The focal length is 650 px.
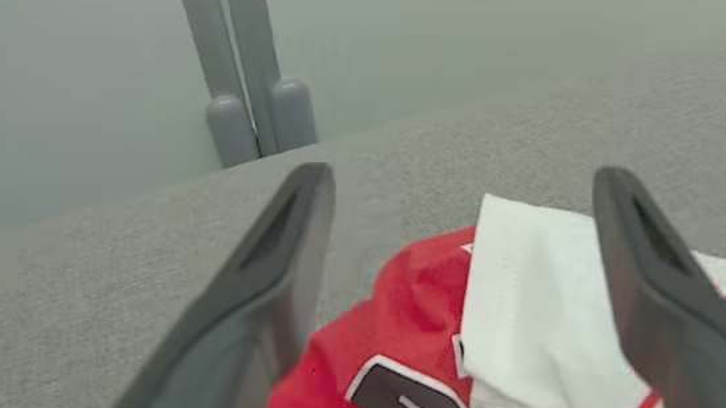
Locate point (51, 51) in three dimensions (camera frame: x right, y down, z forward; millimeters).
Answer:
(-280, -139, 608)

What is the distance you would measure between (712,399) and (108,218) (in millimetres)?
354

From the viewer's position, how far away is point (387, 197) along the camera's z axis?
354mm

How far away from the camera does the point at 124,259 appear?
341mm

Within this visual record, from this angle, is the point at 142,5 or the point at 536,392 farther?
the point at 142,5

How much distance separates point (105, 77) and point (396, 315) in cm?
50.5

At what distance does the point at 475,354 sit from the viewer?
211 millimetres

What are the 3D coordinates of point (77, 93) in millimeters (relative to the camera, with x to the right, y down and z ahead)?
(-269, -106, 641)

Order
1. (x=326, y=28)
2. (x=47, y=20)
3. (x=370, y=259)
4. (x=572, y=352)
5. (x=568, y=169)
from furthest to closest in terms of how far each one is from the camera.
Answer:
(x=326, y=28) > (x=47, y=20) > (x=568, y=169) > (x=370, y=259) > (x=572, y=352)

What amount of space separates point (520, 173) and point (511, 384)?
0.566ft

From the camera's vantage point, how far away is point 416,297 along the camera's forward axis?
0.23 m

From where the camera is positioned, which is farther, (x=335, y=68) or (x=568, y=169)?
(x=335, y=68)

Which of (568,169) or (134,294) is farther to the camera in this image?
(568,169)

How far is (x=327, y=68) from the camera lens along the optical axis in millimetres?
716

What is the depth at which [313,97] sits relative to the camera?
734 millimetres

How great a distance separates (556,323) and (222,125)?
553 millimetres

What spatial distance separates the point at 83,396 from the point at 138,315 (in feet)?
0.14

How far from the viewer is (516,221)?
0.23m

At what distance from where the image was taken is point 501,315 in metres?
0.22

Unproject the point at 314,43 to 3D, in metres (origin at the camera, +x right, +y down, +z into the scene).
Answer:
(-0.051, -0.173, 0.692)

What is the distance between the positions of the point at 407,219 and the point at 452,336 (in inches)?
4.78

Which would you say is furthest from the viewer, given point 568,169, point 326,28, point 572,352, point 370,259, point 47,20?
point 326,28

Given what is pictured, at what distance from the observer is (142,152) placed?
0.70m
